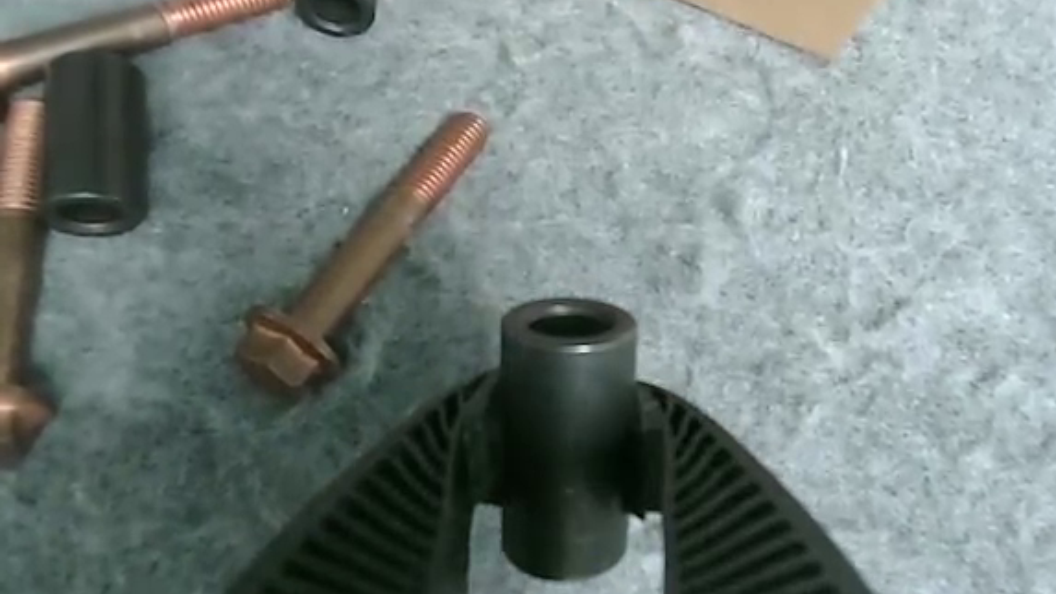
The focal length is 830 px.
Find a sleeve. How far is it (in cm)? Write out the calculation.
Location: (570, 500)
Endpoints: (569, 297), (569, 580)
Span in pixels = 580 - 297 = 283 px
True span ≈ 4.0 cm
Depth = focal length * true span / span in pixels = 830 * 4.0 / 283 = 11.7 cm
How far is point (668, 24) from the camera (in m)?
0.224
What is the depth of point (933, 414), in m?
0.188
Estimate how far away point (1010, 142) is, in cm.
23.1
